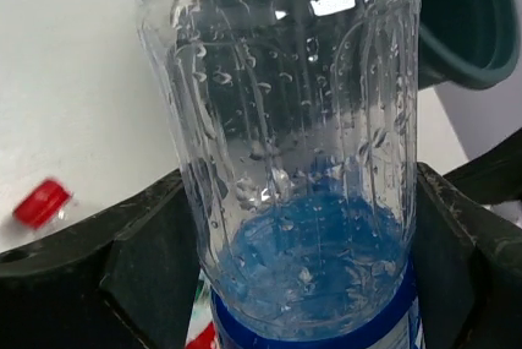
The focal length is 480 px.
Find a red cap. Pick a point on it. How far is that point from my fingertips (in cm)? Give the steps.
Where the fingertips would meet: at (308, 171), depth ~ 14.9 cm
Red cap: at (48, 197), depth ~ 29.7 cm
Ahead = object depth - fingertip depth = 29.7 - 14.9 = 14.8 cm
Right of the fingertips ~ -16.8 cm
Down from the fingertips ~ 3.3 cm
Distance = sqrt(ahead**2 + right**2 + down**2) = sqrt(14.8**2 + (-16.8)**2 + 3.3**2) = 22.6 cm
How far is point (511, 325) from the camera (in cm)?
6.3
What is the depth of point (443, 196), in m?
0.110
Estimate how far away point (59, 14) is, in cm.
38.5
